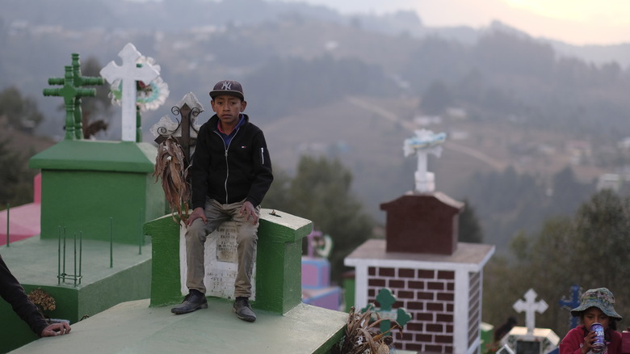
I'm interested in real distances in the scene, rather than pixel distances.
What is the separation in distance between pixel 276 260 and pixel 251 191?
0.60 meters

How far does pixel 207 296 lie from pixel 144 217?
3.22 meters

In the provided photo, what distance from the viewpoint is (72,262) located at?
29.6 ft

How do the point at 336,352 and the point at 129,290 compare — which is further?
the point at 129,290

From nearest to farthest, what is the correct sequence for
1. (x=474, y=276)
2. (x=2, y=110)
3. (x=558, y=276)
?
(x=474, y=276), (x=558, y=276), (x=2, y=110)

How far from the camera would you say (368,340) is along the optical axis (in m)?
7.20

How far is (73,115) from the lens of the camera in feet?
35.8

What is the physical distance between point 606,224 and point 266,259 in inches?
1141

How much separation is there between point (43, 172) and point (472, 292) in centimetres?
603

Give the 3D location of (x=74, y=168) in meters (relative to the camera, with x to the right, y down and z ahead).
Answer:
(-2.73, -0.10, 10.41)

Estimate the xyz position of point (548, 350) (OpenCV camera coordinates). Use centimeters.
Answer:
(307, 228, 1209)

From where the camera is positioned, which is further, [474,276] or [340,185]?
[340,185]

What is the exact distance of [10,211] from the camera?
12672 mm

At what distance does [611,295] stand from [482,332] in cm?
1066

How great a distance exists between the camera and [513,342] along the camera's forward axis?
12.3 m

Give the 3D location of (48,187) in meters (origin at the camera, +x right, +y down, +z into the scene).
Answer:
(-3.07, 0.13, 10.53)

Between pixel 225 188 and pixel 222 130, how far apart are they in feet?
1.50

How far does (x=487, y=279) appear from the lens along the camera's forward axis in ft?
152

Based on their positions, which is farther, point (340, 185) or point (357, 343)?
point (340, 185)

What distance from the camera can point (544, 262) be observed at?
38.7 m

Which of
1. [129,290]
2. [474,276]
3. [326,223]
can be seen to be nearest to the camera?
[129,290]

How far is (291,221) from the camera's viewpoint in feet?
24.3

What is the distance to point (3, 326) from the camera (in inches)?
318
